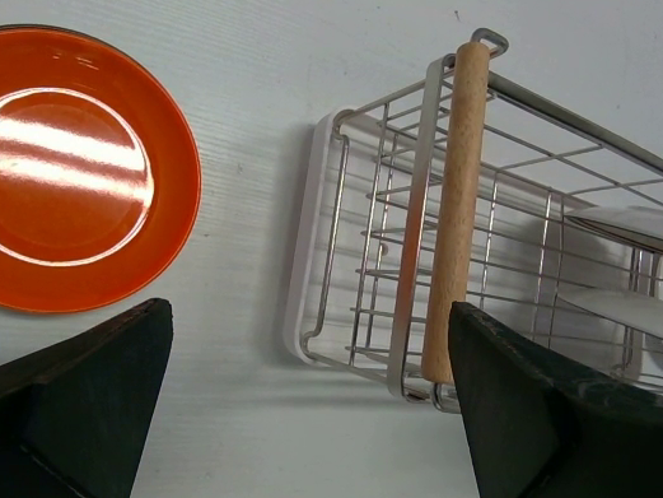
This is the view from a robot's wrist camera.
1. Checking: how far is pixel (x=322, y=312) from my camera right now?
Pixel (x=322, y=312) sits about 35.4 centimetres away.
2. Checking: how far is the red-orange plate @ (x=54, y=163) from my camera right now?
The red-orange plate @ (x=54, y=163) sits about 28.1 centimetres away.
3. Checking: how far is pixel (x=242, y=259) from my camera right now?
Pixel (x=242, y=259) sits about 34.6 centimetres away.
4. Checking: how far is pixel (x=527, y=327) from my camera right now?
Pixel (x=527, y=327) sits about 48.6 centimetres away.
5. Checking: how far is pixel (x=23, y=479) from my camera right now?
Pixel (x=23, y=479) sits about 7.7 centimetres away.
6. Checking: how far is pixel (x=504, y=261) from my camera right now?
Pixel (x=504, y=261) sits about 47.0 centimetres away.
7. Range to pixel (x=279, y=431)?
The depth is 35.8 centimetres.
